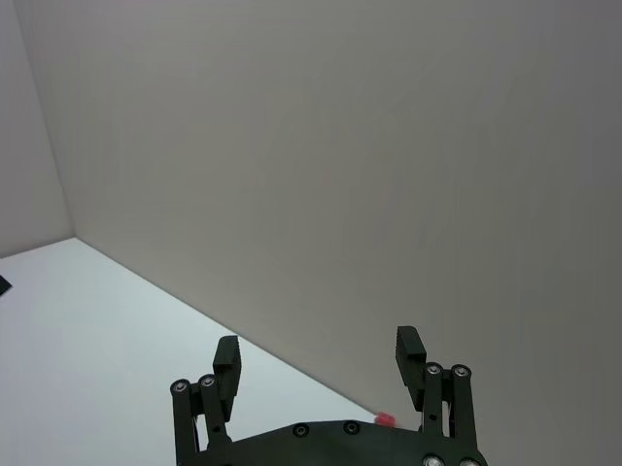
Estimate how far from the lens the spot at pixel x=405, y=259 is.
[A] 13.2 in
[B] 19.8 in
A
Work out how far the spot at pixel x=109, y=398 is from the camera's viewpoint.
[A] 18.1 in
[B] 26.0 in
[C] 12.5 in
A
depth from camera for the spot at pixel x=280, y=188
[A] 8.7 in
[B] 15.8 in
B
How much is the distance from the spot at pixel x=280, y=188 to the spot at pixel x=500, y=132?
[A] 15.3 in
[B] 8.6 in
B
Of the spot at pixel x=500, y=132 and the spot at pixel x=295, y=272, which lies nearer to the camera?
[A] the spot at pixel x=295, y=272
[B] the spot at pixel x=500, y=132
B
